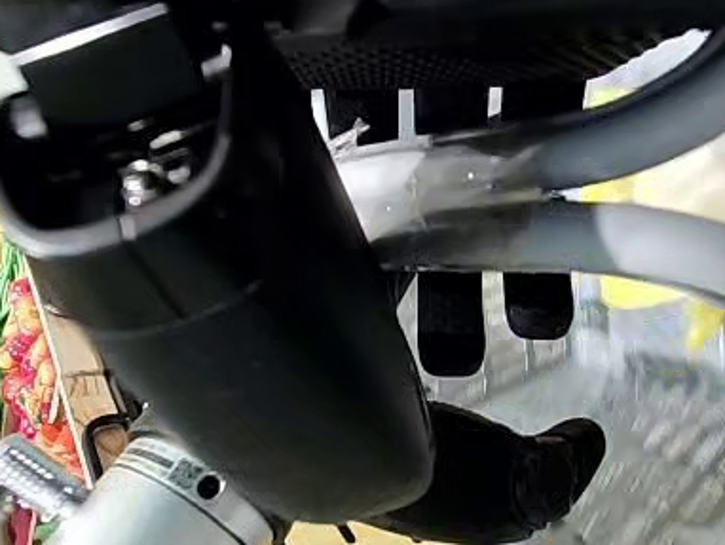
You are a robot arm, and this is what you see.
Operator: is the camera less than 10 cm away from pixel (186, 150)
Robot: Yes.
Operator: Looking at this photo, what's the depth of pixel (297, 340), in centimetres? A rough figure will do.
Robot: 6 cm.
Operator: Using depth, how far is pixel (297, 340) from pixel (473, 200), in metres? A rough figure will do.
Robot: 0.05 m.
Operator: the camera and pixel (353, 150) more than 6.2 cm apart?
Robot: Yes.
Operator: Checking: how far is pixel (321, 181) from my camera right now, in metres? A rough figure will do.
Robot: 0.06 m.
